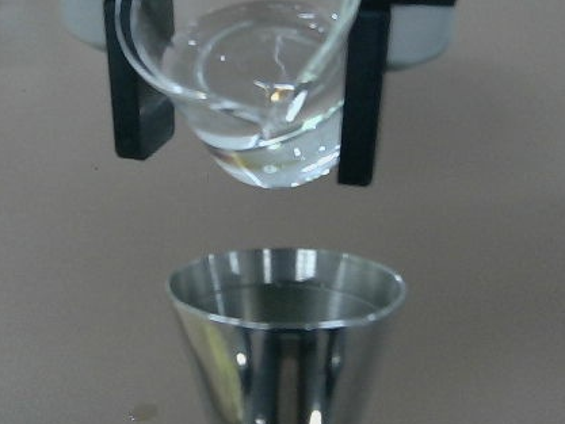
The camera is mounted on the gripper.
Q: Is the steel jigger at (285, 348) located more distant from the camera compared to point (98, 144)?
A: nope
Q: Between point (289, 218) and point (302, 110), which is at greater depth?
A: point (289, 218)
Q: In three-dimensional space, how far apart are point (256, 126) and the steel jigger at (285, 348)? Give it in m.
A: 0.043 metres
